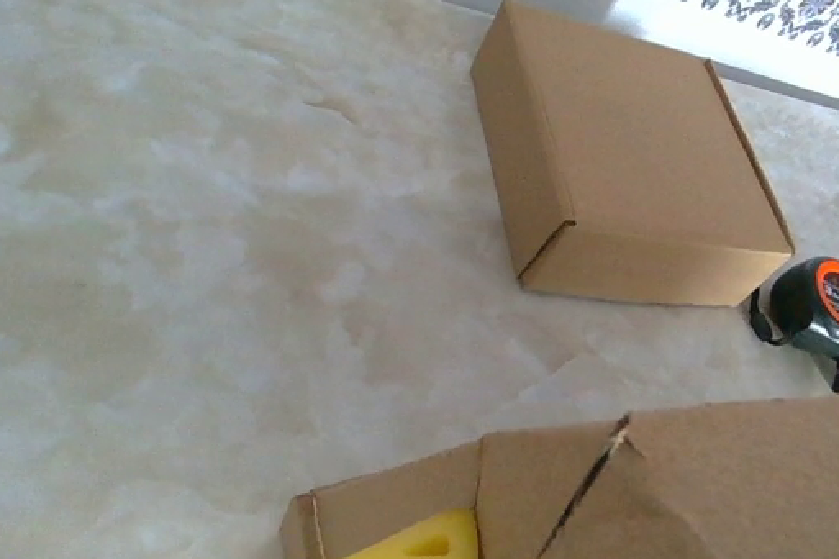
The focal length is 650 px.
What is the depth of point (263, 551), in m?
0.221
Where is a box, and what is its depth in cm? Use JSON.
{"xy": [633, 189], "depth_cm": 31.7}
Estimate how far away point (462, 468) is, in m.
0.099
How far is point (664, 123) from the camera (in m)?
0.359
